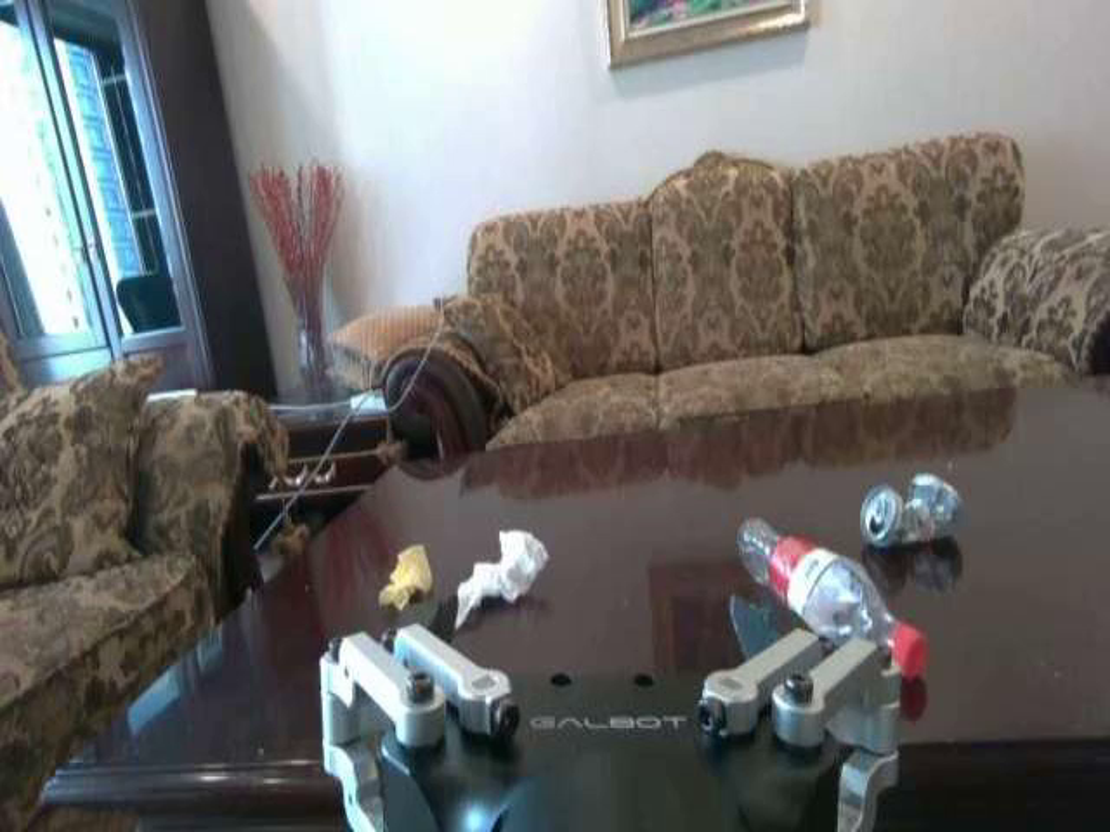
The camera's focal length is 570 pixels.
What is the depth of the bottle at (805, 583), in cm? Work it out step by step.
Physical span: about 20.7 cm
Edges: (738, 550), (926, 644)
Span in pixels = sqrt((926 - 738)^2 + (644 - 550)^2) = 210 px
Distance from the camera = focal length * physical span / span in pixels = 570 * 20.7 / 210 = 56.2 cm
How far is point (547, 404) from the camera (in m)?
1.79
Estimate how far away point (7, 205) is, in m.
2.43
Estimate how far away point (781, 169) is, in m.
2.13
